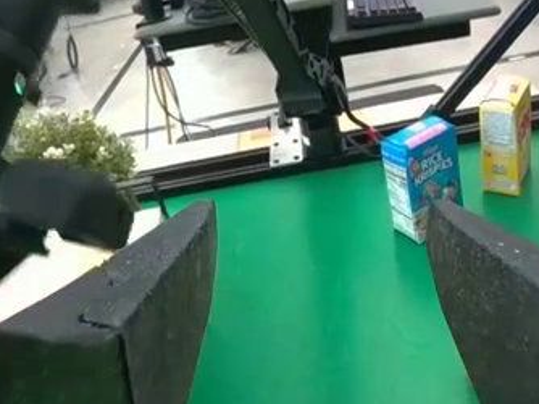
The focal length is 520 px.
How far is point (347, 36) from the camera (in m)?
1.123
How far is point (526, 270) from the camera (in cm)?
7.3
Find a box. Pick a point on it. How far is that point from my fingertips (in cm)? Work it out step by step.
Where the fingertips would meet: pixel (324, 222), depth ≈ 11.0 cm
Box: pixel (420, 149), depth ≈ 54.6 cm
Ahead = object depth - fingertip depth = 54.6 - 11.0 = 43.6 cm
Right of the fingertips ≈ 14.1 cm
Down from the fingertips ≈ 0.0 cm
Straight-line distance = √(ahead² + right² + down²) = √(43.6² + 14.1² + 0.0²) = 45.8 cm
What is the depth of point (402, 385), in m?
0.439
